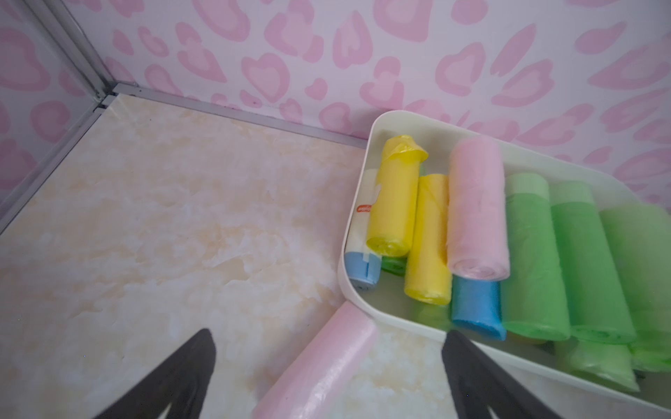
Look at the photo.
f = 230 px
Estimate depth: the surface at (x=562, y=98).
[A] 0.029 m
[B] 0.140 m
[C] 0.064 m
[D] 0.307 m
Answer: D
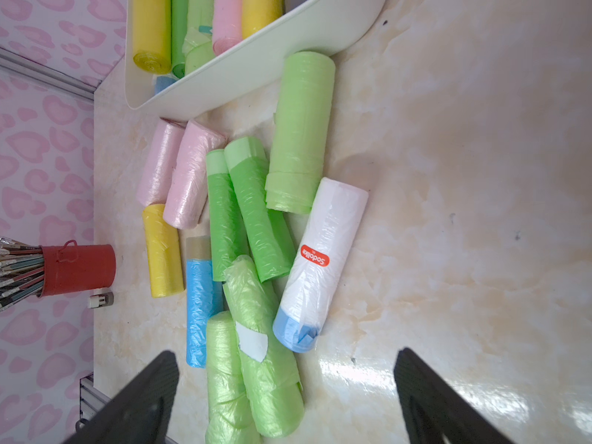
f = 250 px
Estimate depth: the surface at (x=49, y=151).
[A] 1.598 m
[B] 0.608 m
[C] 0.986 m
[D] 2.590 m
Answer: B
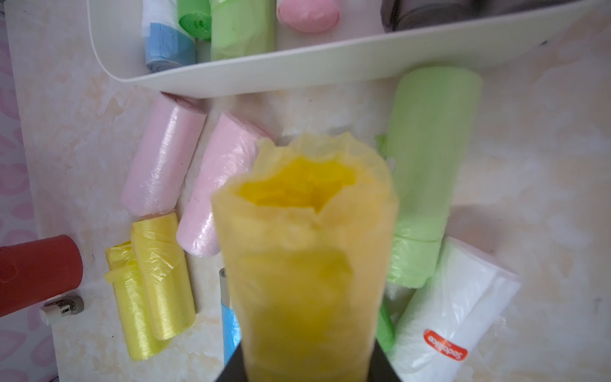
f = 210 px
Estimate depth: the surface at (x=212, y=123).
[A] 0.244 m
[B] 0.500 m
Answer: A
